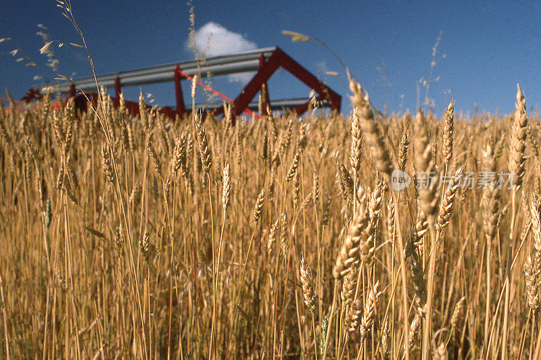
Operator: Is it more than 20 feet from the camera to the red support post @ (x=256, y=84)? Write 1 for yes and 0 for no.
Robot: 0
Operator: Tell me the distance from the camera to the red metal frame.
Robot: About 12.0 feet
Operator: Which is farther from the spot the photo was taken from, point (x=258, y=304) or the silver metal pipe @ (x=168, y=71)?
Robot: The silver metal pipe @ (x=168, y=71)
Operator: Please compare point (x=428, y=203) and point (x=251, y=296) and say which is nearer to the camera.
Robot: Point (x=428, y=203)
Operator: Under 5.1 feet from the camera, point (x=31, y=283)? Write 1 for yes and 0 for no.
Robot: 1
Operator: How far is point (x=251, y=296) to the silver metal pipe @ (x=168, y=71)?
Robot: About 12.2 feet
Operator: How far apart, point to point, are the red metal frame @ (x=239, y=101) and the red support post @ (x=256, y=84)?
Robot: About 0.9 feet
